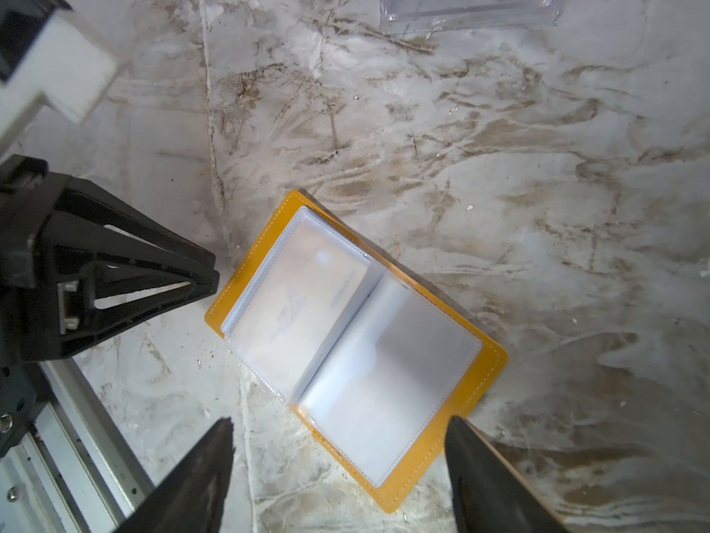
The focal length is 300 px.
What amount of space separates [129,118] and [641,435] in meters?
0.395

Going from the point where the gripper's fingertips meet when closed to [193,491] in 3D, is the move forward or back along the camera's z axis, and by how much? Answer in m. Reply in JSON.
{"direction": "back", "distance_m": 0.027}

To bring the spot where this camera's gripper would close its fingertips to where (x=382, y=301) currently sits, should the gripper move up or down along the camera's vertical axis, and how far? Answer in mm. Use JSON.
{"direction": "up", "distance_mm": 31}

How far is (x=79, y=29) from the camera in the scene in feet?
0.316

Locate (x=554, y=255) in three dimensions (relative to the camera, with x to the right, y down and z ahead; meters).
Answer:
(0.105, -0.005, 0.165)

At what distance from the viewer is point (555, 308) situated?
162 mm

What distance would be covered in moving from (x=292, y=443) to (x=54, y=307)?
0.139m

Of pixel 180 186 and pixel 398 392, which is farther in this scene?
pixel 180 186

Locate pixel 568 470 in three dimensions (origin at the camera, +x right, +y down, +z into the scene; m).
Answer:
(0.104, 0.093, 0.152)

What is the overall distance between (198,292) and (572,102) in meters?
0.237

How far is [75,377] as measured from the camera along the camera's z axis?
0.753 feet

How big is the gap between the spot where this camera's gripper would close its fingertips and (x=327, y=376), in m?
0.081

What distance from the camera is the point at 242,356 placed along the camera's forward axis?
182 millimetres

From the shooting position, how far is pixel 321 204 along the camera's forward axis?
198mm

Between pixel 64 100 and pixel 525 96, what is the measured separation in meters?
0.220

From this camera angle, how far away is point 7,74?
92mm

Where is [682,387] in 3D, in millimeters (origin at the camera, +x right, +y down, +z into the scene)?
(151, 52, 147)

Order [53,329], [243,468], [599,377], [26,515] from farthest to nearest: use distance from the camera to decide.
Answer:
[26,515]
[243,468]
[599,377]
[53,329]

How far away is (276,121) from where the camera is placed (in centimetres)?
21.4

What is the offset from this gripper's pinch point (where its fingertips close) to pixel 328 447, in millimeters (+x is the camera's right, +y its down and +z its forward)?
(-10, 48, 78)

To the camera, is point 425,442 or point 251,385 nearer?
point 425,442

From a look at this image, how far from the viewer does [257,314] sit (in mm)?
185

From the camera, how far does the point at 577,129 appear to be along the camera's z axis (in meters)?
0.170

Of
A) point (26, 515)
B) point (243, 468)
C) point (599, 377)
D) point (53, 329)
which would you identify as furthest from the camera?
point (26, 515)

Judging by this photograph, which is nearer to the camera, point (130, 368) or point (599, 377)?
point (599, 377)

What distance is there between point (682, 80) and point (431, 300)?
0.546 ft

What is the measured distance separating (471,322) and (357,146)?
12.4 centimetres
